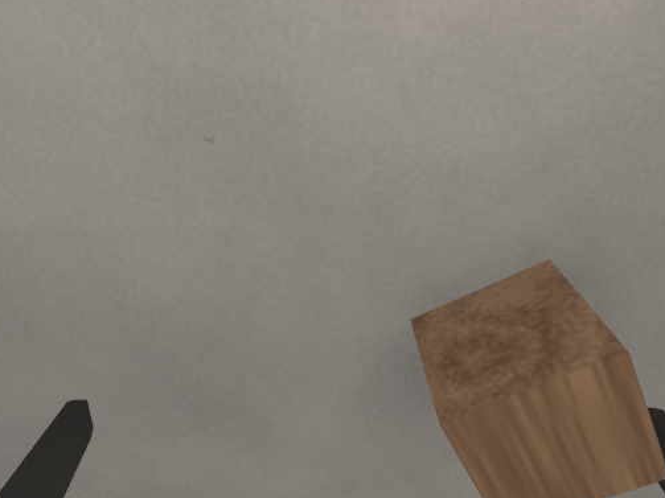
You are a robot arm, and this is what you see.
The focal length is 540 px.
Operator: I need to know: is the surface at [356, 406] over 0.2m from the camera? Return a boolean.
Robot: False
Operator: What's the depth to the block at [537, 398]?
Robot: ~0.068m
Operator: If you measured straight from the block at [537, 398] to the surface at [651, 396] with a ruler, what would you get?
Robot: ~0.048m
Operator: From where this photo was taken, how far away is the surface at [321, 151]?
Robot: ~0.079m
